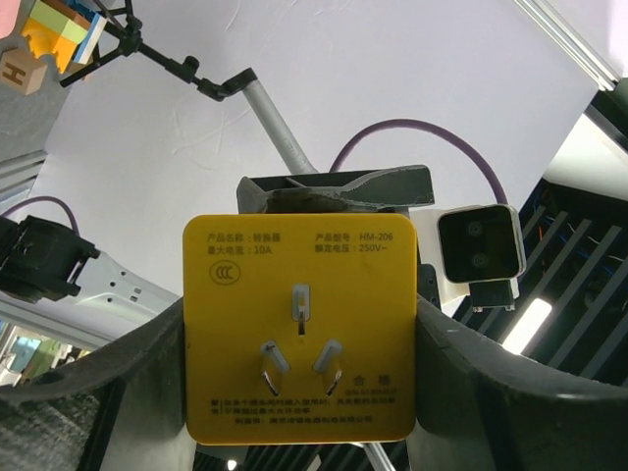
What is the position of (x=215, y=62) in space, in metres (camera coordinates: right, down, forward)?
(-0.176, -0.308, 0.750)

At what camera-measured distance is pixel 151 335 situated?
0.10 meters

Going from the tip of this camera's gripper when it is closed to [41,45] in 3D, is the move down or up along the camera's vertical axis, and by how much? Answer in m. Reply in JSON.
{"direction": "up", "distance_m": 0.218}

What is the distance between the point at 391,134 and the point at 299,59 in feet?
0.76

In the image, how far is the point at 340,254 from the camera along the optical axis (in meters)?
0.11

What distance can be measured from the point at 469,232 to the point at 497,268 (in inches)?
1.02

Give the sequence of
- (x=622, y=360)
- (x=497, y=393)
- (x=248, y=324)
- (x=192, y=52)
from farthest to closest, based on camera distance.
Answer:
(x=622, y=360) → (x=192, y=52) → (x=248, y=324) → (x=497, y=393)

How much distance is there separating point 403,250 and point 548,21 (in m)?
0.95

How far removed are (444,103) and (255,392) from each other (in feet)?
2.91

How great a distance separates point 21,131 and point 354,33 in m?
0.58

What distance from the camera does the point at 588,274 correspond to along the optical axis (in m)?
2.88

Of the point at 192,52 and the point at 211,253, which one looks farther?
the point at 192,52

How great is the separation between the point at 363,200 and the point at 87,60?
54.5cm

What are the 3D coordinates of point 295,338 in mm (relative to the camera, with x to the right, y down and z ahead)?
(-5, 26, 108)

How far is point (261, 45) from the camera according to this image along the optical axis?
0.76 metres

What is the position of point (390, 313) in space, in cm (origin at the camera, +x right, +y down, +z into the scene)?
(1.9, 2.0, 10.9)

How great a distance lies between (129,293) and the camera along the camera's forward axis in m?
0.50

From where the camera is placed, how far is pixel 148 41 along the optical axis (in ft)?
2.34

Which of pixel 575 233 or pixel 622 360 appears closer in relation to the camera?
pixel 622 360

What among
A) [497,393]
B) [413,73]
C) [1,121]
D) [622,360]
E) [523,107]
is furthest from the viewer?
[622,360]

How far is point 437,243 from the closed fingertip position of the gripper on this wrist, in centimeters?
13.5

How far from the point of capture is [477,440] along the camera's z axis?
0.236 feet

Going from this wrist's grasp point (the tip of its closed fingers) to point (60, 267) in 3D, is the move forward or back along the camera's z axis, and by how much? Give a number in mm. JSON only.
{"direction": "forward", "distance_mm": 303}

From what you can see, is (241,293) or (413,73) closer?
(241,293)

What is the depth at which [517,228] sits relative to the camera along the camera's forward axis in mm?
242

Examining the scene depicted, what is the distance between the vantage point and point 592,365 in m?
2.63

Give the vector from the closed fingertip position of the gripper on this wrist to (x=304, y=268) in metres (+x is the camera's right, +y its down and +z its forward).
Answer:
(0.002, -0.011, -0.040)
